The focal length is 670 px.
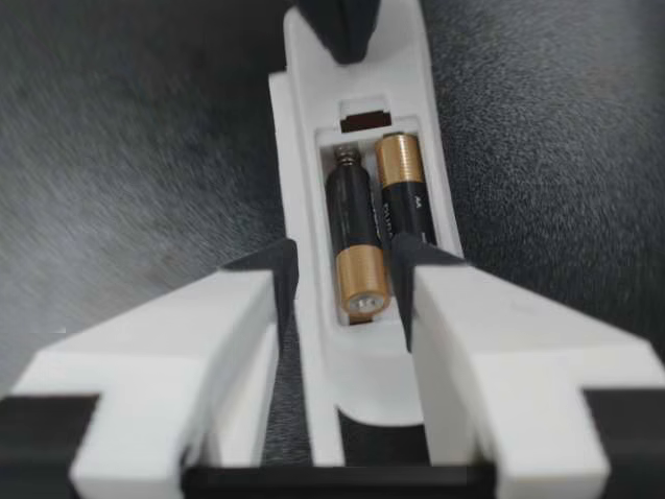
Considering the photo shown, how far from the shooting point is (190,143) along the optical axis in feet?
0.783

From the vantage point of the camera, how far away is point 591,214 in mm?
216

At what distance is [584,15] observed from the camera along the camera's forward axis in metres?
0.237

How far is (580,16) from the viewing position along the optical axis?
237mm

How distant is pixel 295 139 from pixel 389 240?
0.056 metres

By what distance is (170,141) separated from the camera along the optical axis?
0.240m

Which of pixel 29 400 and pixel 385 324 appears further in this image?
pixel 385 324

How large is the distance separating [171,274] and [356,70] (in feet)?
0.298

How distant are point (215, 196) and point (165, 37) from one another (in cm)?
6.9

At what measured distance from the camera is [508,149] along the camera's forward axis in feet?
0.738

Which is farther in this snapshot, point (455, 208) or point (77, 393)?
point (455, 208)

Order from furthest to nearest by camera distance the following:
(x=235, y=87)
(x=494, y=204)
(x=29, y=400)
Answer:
(x=235, y=87) → (x=494, y=204) → (x=29, y=400)

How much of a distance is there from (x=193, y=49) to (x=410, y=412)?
155 mm

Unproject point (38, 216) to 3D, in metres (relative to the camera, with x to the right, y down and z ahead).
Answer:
(-0.105, -0.012, 0.236)

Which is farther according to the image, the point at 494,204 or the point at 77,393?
the point at 494,204

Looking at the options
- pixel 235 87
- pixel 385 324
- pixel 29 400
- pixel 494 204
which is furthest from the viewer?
pixel 235 87

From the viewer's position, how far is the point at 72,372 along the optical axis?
0.217 ft

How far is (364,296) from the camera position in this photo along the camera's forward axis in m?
0.188

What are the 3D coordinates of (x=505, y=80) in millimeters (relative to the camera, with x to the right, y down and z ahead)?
(60, -59, 232)

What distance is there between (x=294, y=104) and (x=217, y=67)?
0.156 feet

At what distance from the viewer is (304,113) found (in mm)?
208

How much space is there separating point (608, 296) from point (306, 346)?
0.096m

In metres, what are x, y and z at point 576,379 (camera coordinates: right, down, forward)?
(0.023, 0.012, 0.063)
